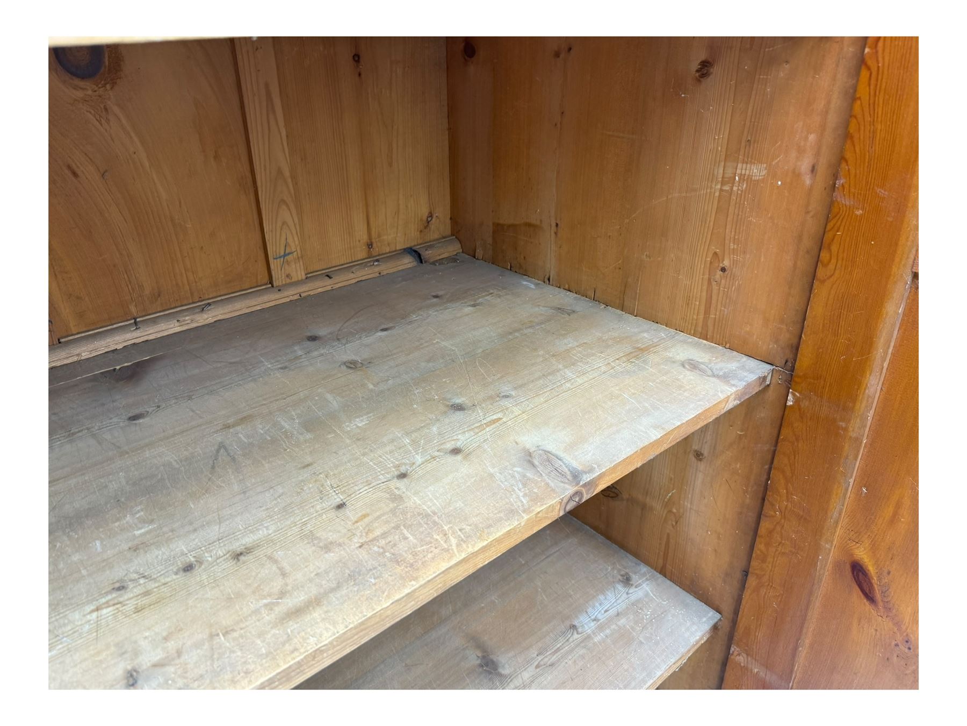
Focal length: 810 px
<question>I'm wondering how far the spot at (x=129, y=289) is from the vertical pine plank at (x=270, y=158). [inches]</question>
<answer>9.9</answer>
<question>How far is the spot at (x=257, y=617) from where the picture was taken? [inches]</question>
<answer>26.7</answer>
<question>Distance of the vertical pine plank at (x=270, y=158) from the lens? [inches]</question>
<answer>42.9</answer>
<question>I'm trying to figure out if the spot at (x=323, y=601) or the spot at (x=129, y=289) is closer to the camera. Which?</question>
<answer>spot at (x=323, y=601)</answer>
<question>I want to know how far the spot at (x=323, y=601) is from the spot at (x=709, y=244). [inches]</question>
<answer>23.6</answer>
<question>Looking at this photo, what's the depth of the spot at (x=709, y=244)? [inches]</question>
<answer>37.9</answer>
